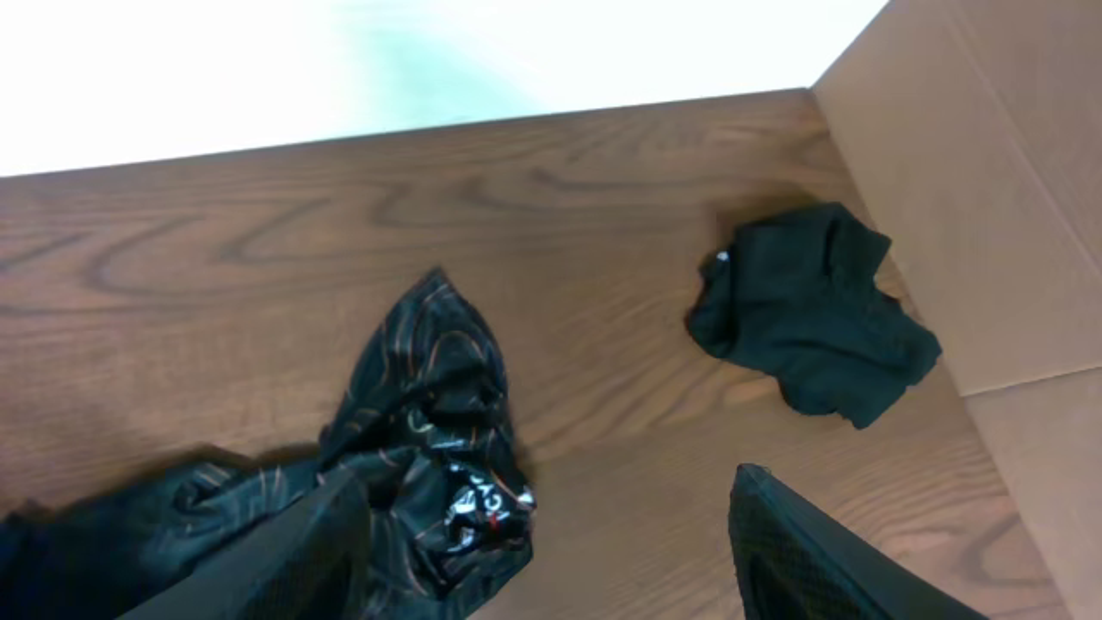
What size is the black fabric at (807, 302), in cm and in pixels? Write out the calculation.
Physical size ≈ 21.9 cm
Endpoints: (729, 246), (918, 382)
Size in pixels = √((918 - 729)² + (382 - 246)²) = 233 px
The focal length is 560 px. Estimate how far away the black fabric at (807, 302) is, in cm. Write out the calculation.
Distance from the camera = focal length · physical size / size in pixels = 560 · 21.9 / 233 = 52.6 cm
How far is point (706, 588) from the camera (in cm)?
47.9
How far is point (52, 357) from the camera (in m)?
0.440
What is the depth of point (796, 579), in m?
0.069
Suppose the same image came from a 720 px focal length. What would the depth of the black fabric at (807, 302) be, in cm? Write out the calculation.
Distance from the camera = focal length · physical size / size in pixels = 720 · 21.9 / 233 = 67.7 cm
